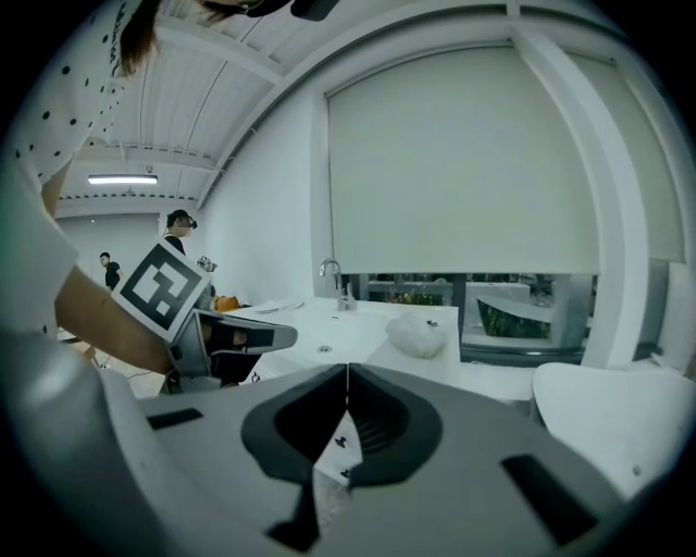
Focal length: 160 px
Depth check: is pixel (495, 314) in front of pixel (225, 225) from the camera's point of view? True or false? True.
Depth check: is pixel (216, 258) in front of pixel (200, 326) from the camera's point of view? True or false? False.
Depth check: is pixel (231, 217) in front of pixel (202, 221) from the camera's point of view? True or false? True.
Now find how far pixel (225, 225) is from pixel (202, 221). About 2.04m.
